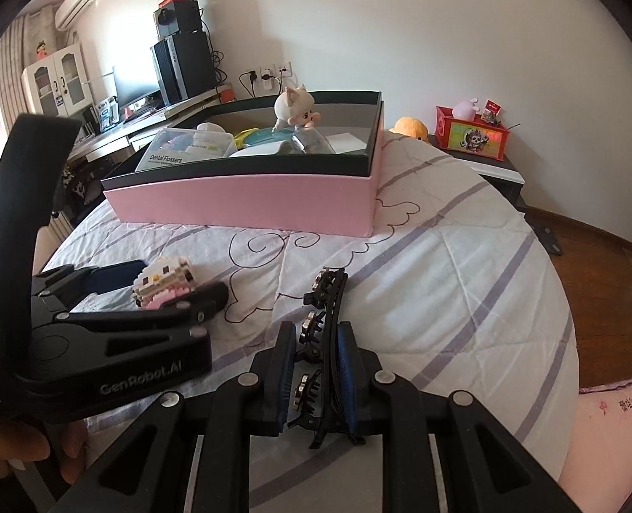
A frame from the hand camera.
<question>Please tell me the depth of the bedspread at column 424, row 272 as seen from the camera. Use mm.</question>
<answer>144</answer>
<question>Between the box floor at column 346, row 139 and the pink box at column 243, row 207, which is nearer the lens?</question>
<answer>pink box</answer>
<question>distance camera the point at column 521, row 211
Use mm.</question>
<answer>880</answer>
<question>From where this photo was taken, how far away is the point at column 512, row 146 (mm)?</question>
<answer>1010</answer>
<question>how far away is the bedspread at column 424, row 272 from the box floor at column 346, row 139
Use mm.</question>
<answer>160</answer>
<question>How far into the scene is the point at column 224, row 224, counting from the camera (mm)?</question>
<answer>201</answer>
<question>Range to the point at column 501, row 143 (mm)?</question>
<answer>864</answer>
